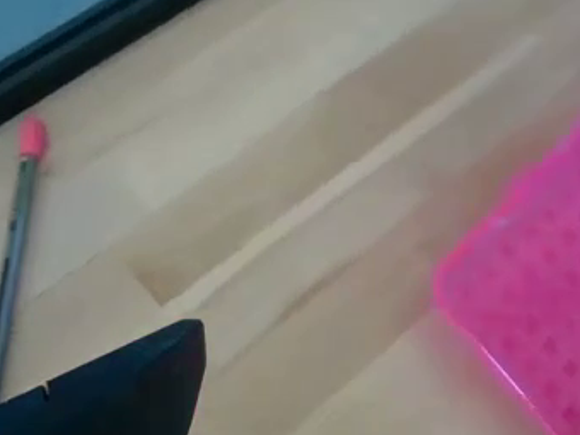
> Please identify which of pixel (94, 57) and pixel (307, 429) is nearest the camera. Answer in JSON.
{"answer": "pixel (307, 429)"}
> Tell me if pixel (364, 34) is farther away than pixel (75, 345). Answer in JSON.
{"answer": true}
> What is the depth value of pixel (176, 217) in metres? Answer in JSON.
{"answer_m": 0.320}
> What is the depth value of pixel (248, 0) in metres? Answer in JSON.
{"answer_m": 0.367}
> Depth estimate for pixel (98, 256), please. Answer in metres. Answer in JSON.
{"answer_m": 0.314}
> Pixel (248, 0) from pixel (307, 429), distance in metres? Answer in JSON.
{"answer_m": 0.264}
